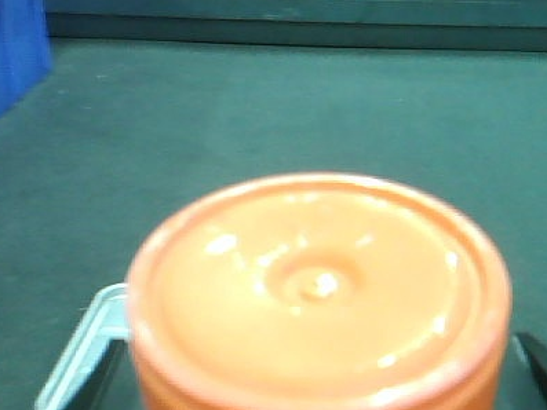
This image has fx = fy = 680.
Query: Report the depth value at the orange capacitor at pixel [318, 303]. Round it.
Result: Roughly 8 centimetres.
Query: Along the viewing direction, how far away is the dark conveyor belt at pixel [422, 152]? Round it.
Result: Roughly 80 centimetres.
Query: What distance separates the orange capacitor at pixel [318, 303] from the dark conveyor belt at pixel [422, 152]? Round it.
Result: 74 centimetres or so.
